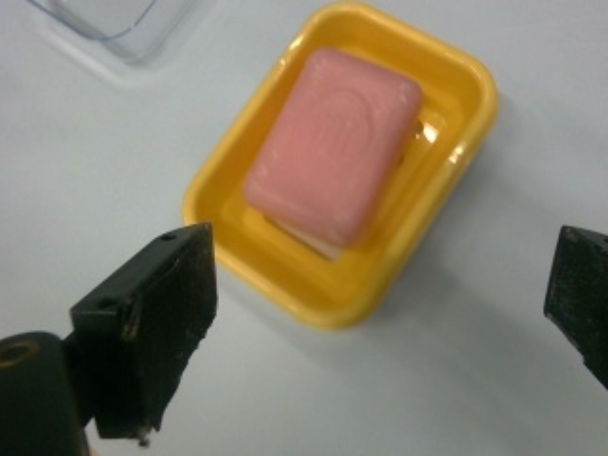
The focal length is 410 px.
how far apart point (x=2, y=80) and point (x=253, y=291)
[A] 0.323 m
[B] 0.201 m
[B] 0.201 m
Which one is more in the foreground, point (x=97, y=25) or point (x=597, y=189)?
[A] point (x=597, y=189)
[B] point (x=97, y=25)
[A] point (x=597, y=189)
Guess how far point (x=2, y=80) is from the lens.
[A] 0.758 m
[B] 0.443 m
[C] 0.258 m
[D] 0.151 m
[C] 0.258 m
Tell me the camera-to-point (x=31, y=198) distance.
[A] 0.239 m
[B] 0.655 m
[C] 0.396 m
[A] 0.239 m
